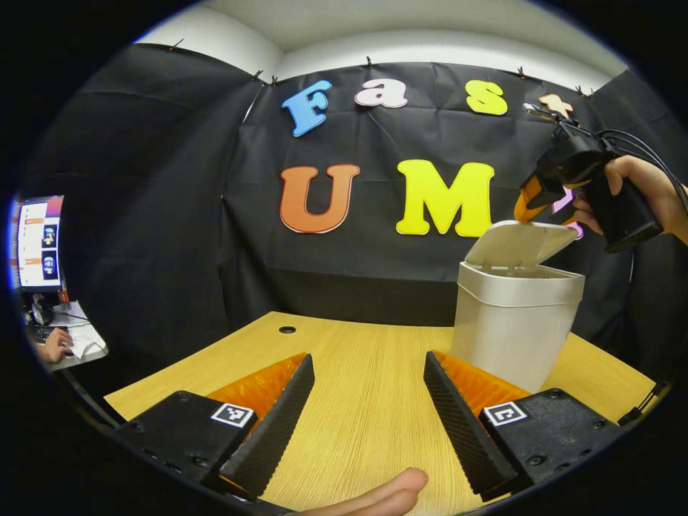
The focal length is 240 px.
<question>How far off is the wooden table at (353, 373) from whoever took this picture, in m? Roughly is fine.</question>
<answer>0.42 metres.</answer>
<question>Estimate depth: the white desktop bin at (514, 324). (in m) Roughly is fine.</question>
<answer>0.23 metres.</answer>
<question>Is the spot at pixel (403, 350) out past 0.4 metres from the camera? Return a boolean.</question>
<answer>True</answer>
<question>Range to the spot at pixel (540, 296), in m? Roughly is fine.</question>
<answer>0.22 metres.</answer>
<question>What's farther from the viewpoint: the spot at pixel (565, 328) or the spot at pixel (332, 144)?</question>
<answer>The spot at pixel (332, 144).</answer>
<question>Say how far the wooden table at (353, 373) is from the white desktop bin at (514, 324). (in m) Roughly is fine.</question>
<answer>0.32 metres.</answer>
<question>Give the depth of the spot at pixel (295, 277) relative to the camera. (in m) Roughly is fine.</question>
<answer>0.77 metres.</answer>
